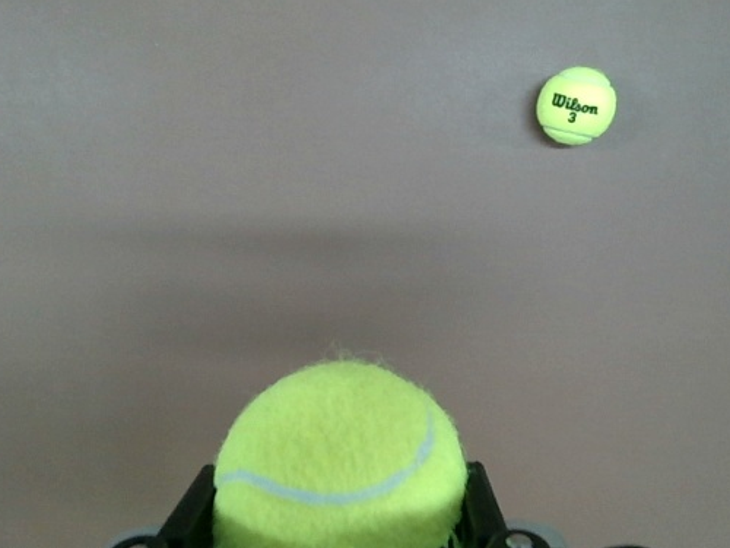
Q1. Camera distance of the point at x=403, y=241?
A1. 59.0 centimeters

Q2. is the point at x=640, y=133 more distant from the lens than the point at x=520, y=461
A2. no

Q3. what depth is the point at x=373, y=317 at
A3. 61.2 centimeters

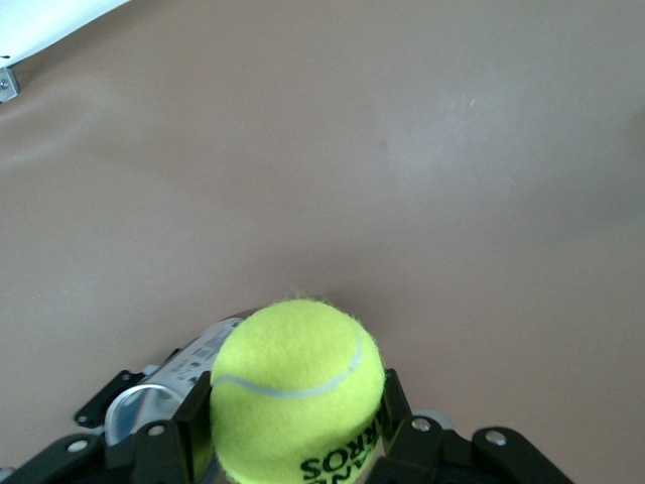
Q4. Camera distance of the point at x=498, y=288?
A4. 47.2 centimeters

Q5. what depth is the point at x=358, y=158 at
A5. 46.9 centimeters

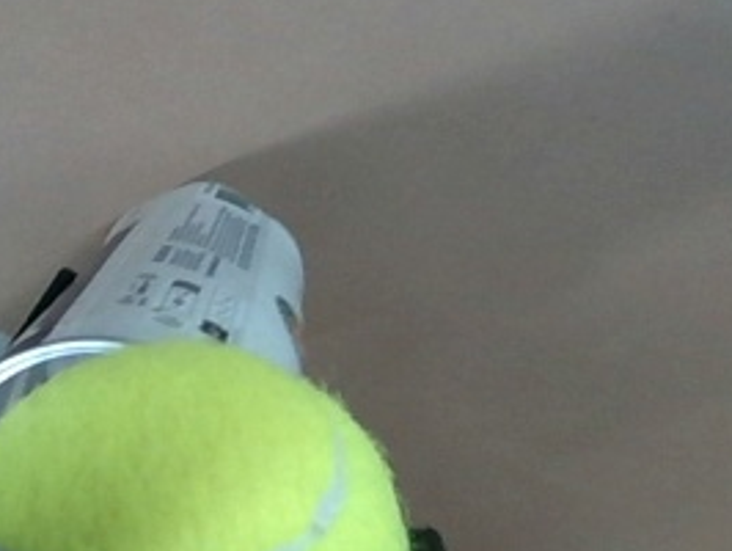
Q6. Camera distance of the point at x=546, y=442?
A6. 42.9 centimeters

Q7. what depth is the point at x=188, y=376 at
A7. 14.2 centimeters

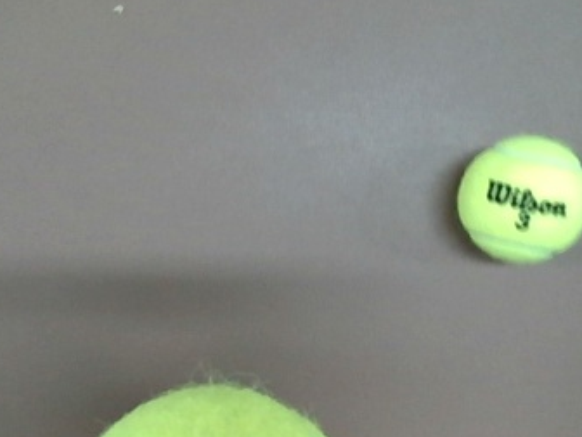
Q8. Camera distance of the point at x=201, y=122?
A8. 40.3 centimeters

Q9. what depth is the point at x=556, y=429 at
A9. 41.0 centimeters

